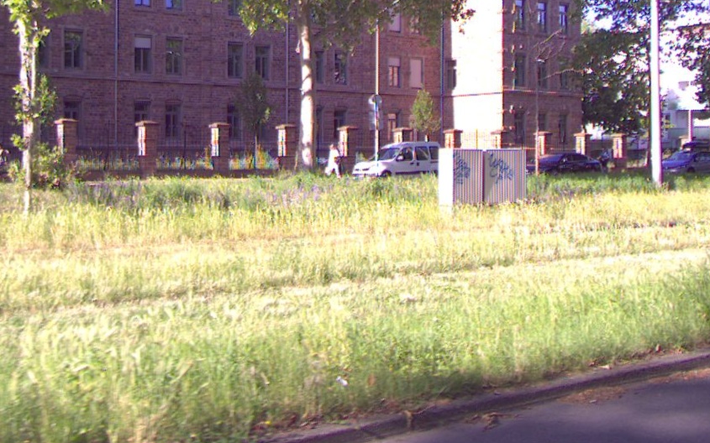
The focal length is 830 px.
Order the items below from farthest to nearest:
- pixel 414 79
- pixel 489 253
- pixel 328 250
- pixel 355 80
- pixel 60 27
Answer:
pixel 414 79, pixel 355 80, pixel 60 27, pixel 489 253, pixel 328 250

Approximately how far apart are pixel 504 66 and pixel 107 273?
53.4 metres

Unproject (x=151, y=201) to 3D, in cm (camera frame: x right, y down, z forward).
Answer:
(-354, -30, 1406)

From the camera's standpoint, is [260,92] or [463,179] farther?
[260,92]

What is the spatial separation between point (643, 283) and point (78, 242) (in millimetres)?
6962

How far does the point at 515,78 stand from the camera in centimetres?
5961

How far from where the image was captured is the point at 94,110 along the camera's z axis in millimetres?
45289

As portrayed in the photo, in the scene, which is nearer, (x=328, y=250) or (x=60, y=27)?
(x=328, y=250)

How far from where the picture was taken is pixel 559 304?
6.76 m

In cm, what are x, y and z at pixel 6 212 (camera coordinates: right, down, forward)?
(-516, -9, 1169)

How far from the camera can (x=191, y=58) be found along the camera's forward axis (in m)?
49.1

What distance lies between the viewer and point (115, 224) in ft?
40.7

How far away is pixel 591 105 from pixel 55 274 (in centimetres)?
7972

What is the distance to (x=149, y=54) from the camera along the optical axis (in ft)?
155

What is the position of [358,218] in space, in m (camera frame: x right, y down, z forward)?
(0.02, -0.05, 14.53)

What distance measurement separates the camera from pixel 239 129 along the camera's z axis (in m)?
51.8

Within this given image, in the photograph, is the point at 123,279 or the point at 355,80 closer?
the point at 123,279

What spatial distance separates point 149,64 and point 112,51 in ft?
7.93

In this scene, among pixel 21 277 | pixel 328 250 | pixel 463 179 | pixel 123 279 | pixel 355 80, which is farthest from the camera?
pixel 355 80

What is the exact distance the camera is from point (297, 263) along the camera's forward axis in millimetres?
9095

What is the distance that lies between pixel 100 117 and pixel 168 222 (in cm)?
3558

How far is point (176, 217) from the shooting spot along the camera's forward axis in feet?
41.9

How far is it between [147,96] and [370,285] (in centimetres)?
4221
